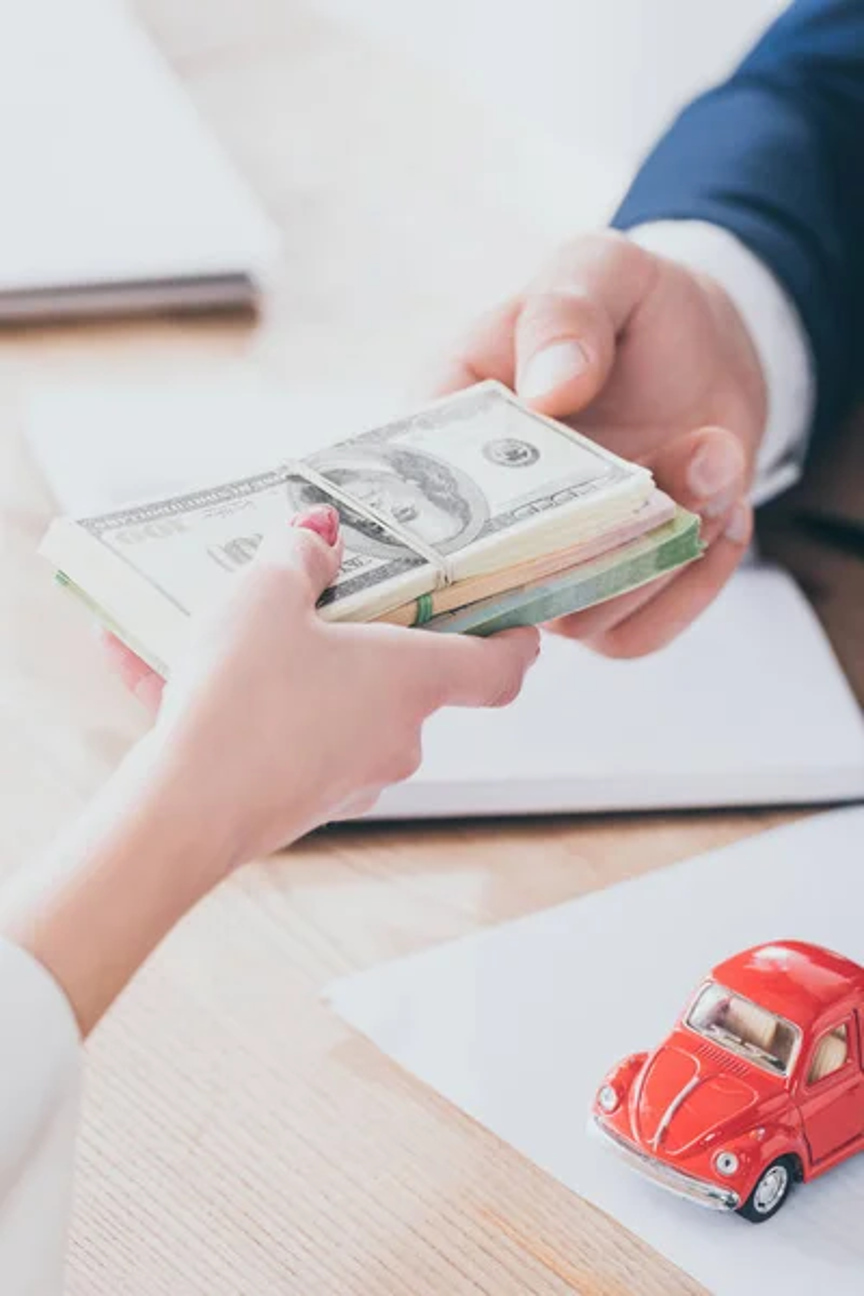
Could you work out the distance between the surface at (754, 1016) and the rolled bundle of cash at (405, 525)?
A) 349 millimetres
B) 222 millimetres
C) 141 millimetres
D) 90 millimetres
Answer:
C) 141 millimetres
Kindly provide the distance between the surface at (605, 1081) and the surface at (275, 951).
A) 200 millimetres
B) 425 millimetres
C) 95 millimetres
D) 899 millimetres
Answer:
C) 95 millimetres
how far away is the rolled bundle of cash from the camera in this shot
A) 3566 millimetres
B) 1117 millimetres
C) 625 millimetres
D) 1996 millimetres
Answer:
C) 625 millimetres
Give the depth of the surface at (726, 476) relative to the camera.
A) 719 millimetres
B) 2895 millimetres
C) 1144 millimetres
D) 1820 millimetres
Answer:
A) 719 millimetres
